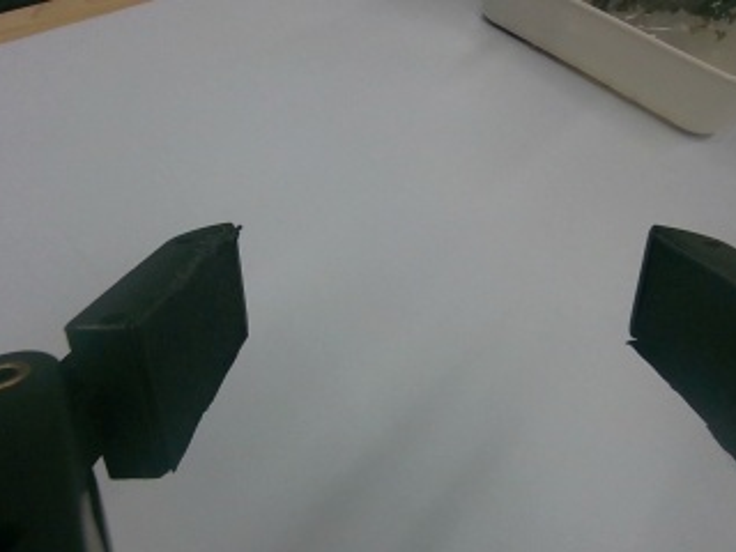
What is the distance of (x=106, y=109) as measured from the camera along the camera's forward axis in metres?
0.31

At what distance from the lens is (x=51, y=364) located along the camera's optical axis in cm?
6.9

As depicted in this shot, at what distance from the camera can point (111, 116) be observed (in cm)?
30.2

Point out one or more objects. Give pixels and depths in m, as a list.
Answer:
- cream tray (656,70): 0.326 m

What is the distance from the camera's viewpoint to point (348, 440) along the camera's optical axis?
19.7 centimetres

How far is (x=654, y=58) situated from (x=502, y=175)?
144 mm

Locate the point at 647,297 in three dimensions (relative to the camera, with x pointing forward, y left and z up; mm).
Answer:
(92, -54, -4)

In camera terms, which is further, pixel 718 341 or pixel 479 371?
pixel 479 371

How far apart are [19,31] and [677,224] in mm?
446

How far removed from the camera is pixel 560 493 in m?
0.19

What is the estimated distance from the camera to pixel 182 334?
7.8 centimetres

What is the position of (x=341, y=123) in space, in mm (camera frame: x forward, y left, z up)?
(315, 16, 96)

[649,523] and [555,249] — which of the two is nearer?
[649,523]

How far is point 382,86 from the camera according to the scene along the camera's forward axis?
0.34 meters

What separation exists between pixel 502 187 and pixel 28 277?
0.799 ft

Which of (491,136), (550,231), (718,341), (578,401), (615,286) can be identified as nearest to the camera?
(718,341)

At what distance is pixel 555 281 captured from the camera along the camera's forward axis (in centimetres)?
25.2

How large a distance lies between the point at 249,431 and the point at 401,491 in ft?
0.20
